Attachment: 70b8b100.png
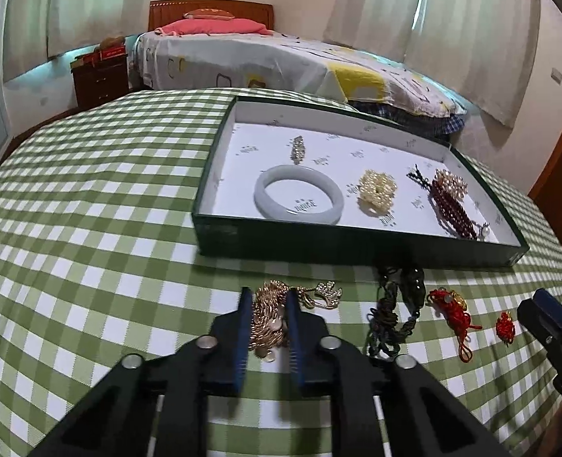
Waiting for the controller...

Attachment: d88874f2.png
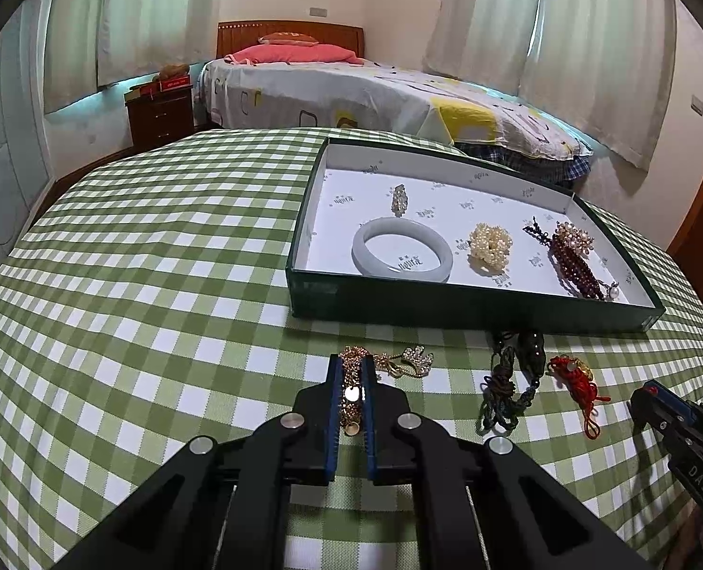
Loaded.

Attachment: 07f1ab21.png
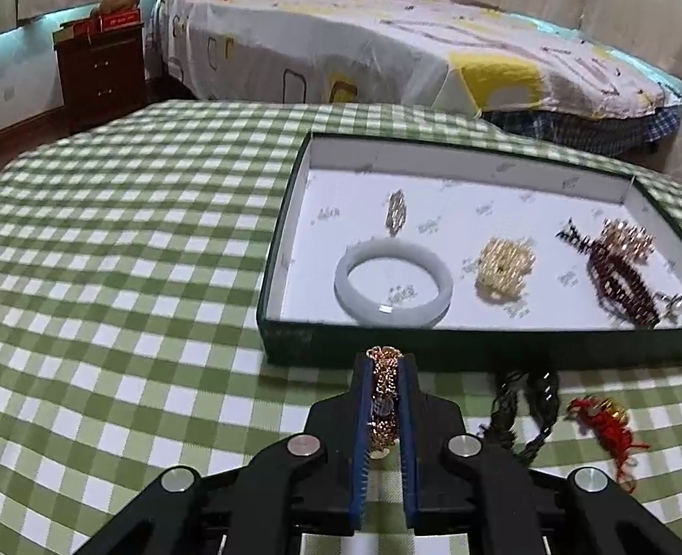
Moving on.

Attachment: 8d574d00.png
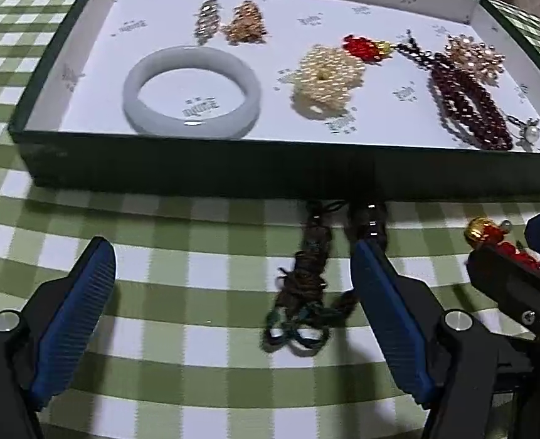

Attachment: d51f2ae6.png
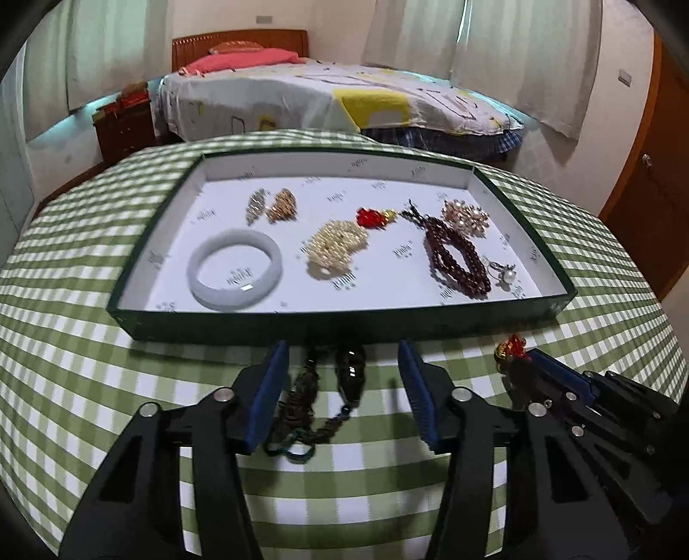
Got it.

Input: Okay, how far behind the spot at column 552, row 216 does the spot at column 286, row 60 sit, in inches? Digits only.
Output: 46.3
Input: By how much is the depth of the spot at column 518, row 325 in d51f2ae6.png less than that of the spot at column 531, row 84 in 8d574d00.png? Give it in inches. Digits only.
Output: 2.9
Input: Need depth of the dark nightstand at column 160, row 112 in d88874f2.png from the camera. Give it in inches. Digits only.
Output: 52.4
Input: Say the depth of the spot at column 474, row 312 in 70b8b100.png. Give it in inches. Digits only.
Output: 5.6
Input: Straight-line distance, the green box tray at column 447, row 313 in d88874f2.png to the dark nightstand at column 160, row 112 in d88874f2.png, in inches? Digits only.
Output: 81.5
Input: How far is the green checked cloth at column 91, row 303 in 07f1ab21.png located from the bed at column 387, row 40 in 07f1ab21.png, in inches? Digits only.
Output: 22.2
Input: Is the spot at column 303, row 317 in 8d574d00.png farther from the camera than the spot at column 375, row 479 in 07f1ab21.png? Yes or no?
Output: no
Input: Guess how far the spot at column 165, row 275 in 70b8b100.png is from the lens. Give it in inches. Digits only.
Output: 5.1
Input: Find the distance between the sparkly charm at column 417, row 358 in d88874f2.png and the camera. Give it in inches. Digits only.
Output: 5.7
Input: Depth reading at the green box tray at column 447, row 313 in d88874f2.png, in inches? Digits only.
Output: 5.8
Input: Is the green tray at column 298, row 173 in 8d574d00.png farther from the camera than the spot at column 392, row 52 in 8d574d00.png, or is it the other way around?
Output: spot at column 392, row 52 in 8d574d00.png
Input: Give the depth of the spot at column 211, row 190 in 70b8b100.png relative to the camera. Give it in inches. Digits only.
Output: 6.3
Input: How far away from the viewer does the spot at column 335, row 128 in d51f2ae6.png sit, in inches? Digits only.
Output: 17.4
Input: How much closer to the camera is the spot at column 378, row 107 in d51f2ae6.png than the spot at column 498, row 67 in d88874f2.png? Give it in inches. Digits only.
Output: 30.9
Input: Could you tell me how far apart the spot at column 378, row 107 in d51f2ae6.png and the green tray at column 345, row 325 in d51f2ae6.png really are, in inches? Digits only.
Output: 20.3
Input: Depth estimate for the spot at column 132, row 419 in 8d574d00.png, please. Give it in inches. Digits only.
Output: 4.2
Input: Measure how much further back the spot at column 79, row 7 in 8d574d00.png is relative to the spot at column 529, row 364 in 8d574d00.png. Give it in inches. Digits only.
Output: 3.9
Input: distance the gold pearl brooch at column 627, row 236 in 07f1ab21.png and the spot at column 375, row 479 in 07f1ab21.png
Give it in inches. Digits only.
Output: 11.0
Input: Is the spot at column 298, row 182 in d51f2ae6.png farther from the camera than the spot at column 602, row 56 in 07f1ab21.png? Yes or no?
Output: no
